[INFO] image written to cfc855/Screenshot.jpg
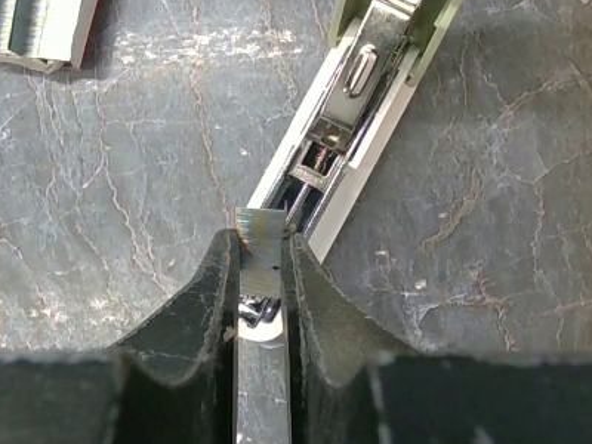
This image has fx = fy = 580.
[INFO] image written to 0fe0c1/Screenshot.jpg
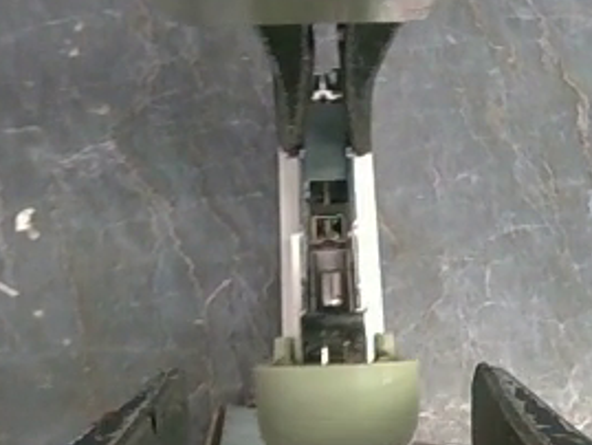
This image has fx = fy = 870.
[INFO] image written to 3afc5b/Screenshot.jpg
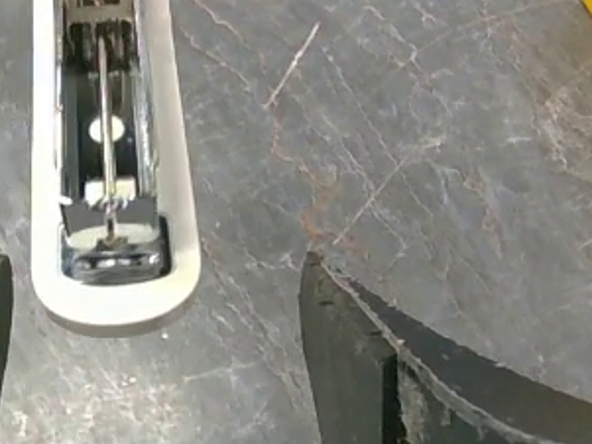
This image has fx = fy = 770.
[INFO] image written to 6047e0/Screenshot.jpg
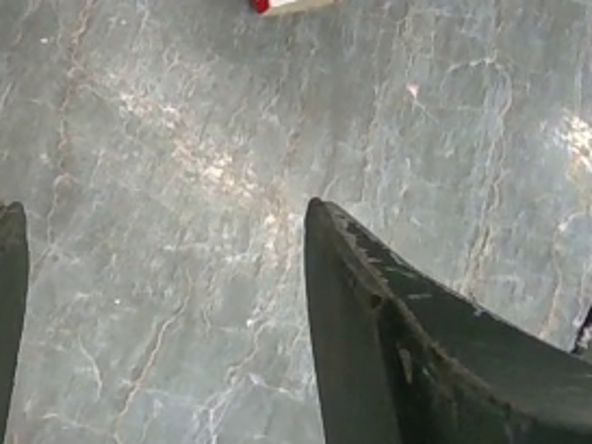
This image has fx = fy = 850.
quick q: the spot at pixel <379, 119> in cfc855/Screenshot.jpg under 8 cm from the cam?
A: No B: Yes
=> A
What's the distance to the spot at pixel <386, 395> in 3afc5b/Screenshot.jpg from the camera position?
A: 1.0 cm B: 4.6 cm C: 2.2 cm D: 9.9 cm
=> D
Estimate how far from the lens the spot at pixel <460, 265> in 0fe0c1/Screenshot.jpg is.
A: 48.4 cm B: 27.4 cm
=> B
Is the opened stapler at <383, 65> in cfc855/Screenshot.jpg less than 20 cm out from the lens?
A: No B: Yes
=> B
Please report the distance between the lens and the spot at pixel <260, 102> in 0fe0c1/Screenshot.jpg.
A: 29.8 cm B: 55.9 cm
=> A
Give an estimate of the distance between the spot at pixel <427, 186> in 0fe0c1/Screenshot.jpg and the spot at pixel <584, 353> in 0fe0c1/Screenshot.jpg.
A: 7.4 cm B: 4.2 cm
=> A
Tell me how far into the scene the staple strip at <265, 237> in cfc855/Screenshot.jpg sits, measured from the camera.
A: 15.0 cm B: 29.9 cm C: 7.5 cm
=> A
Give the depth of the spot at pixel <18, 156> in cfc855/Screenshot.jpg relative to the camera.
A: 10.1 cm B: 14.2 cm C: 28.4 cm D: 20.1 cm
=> D
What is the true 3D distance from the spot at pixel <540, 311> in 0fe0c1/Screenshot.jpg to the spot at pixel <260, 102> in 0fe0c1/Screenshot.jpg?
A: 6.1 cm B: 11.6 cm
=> B
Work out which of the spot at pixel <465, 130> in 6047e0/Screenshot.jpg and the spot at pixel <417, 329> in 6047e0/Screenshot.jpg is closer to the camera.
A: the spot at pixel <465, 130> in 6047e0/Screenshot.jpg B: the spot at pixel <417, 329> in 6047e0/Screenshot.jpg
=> B
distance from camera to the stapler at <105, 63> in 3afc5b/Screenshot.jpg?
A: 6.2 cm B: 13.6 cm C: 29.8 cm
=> B
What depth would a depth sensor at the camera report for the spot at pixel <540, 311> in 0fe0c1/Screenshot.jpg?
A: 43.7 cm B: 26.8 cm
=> B
